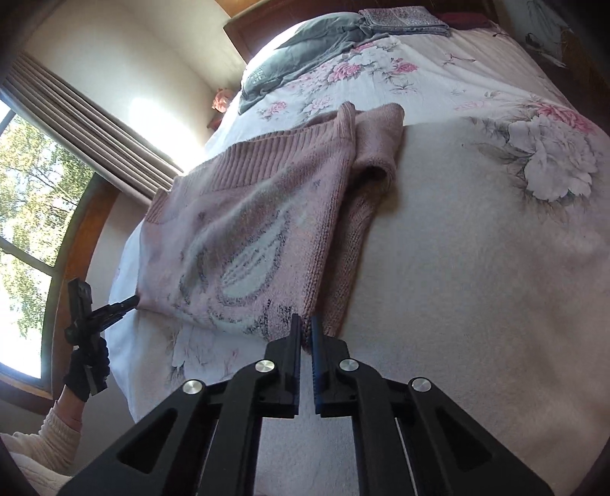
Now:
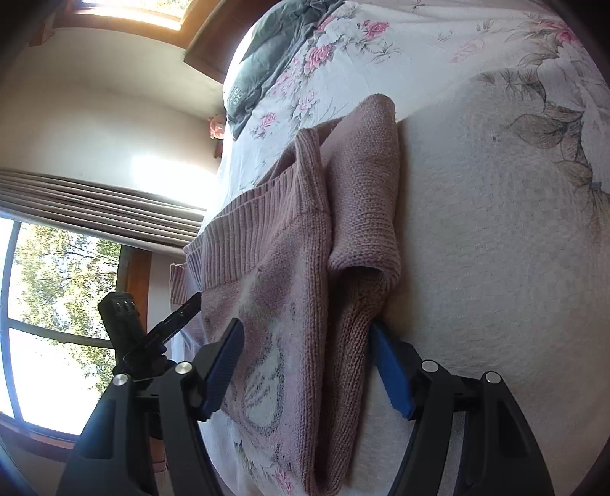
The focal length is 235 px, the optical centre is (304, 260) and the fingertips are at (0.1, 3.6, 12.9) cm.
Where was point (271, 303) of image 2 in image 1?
[290, 186]
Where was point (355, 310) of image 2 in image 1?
[363, 198]
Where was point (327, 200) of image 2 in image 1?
[355, 139]
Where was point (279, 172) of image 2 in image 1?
[310, 125]
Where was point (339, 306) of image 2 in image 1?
[351, 195]
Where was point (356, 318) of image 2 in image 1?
[363, 202]
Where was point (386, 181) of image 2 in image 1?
[392, 144]
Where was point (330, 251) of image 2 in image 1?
[354, 159]
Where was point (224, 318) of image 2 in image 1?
[226, 210]
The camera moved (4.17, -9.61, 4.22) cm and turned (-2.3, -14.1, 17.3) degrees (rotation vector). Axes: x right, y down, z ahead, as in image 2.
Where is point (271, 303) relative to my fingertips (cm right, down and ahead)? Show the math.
Same point in image 1: (290, 186)
Lens distortion: small
Without the rotation = (290, 186) rotated by (2.3, 14.1, -17.3) degrees = (324, 174)
Parallax in y = 174 − 303 = -129 px
Pixels from centre = 174 − 260 = -86 px
Depth = (focal length × move down − pixels from centre × move ahead) / parallax = (235 × (-9.61) − (-86) × 4.22) / (-129) = (-2258.35 − (-362.92)) / (-129) = -1895.43 / (-129) = 14.7 cm
Right of the camera = (x − centre x) × depth / focal length = (271 − 304) × 14.7 / 235 = -2.1 cm
Down from the camera = (y − centre y) × depth / focal length = (303 − 260) × 14.7 / 235 = 2.7 cm
Offset = (right, down, depth) − fingertips = (-2.1, 2.7, 14.7) − (0.1, 3.6, 12.9) = (-2.2, -0.9, 1.8) cm
Would the fingertips close on that exact spot? no
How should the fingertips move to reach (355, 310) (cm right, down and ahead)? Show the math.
Same point in image 1: (363, 198)
Lens distortion: small
Without the rotation = (363, 198) rotated by (2.3, 14.1, -17.3) degrees = (404, 156)
Parallax in y = 156 − 310 = -154 px
Pixels from centre = 156 − 260 = -104 px
Depth = (focal length × move down − pixels from centre × move ahead) / parallax = (235 × (-9.61) − (-104) × 4.22) / (-154) = (-2258.35 − (-438.88)) / (-154) = -1819.47 / (-154) = 11.8 cm
Right of the camera ≈ 2.7 cm
Down from the camera ≈ 2.6 cm
Offset = (right, down, depth) − fingertips = (2.7, 2.6, 11.8) − (0.1, 3.6, 12.9) = (2.6, -1.0, -1.1) cm
Would the fingertips close on that exact spot? maybe
